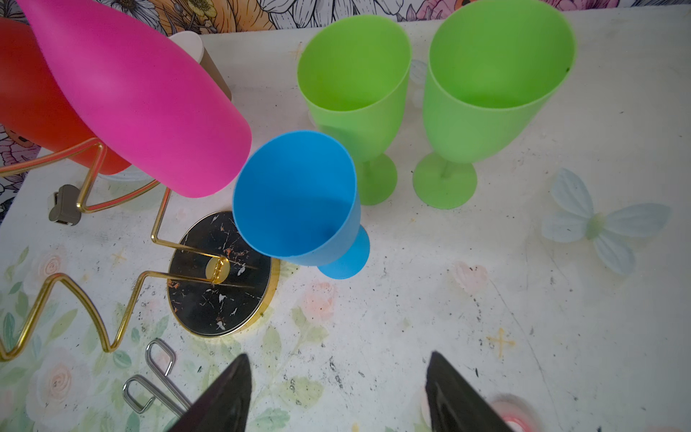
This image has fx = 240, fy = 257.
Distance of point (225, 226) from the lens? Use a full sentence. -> The distance from the camera to point (225, 226) is 331mm.
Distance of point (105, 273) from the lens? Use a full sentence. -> The distance from the camera to point (105, 273) is 380mm.
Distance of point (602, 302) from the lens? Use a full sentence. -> The distance from the camera to point (602, 302) is 240mm.
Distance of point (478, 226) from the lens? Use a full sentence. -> The distance from the camera to point (478, 226) is 282mm.
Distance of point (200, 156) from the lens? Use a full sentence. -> The distance from the camera to point (200, 156) is 165mm.
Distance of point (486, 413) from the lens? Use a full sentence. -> The distance from the camera to point (486, 413) is 63mm.
